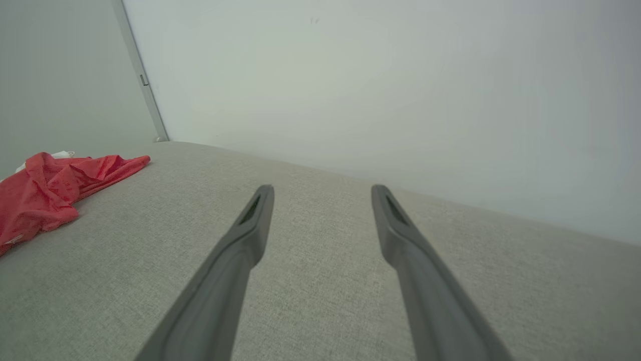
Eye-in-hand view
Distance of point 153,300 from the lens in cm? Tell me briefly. Point 153,300 sits 22.8 centimeters from the camera.
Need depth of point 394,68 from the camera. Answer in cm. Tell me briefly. The range from the camera to point 394,68 is 48.3 centimeters.
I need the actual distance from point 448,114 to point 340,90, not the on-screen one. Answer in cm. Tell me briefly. A straight line from point 448,114 to point 340,90 would be 23.1 centimeters long.
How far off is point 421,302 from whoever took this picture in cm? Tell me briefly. Point 421,302 is at a depth of 6.4 centimeters.
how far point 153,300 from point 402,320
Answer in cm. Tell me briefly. A string stretched from point 153,300 to point 402,320 would measure 23.1 centimeters.
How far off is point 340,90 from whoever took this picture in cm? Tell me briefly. From the lens, point 340,90 is about 55.2 centimeters away.
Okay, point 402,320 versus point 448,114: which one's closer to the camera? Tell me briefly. Of point 402,320 and point 448,114, the one in front from the camera's view is point 402,320.
